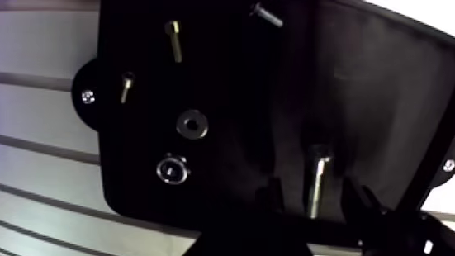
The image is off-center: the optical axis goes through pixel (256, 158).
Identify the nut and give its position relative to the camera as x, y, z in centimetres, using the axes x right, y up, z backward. -4.8, -0.6, -17.8
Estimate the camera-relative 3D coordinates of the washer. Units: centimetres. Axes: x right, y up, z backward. -3.5, 1.8, -16.8
